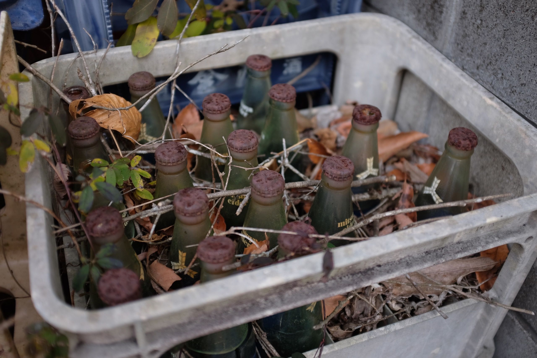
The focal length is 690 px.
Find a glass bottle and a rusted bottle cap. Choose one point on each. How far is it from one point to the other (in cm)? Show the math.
Glass bottle: pixel (363, 150), depth ≈ 73.3 cm
Rusted bottle cap: pixel (119, 286), depth ≈ 52.8 cm
Offset across the image ≈ 24.4 cm
Depth offset = 73.3 - 52.8 = 20.5 cm
Total distance = √(offset across the image² + depth offset²) = √(24.4² + 20.5²) = 31.9 cm
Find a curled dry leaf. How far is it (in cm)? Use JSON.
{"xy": [439, 275], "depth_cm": 68.2}
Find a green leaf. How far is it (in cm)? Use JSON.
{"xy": [145, 37], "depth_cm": 75.6}
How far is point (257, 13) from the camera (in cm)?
91.5
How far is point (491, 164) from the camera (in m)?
0.746
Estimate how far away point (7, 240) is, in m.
0.701
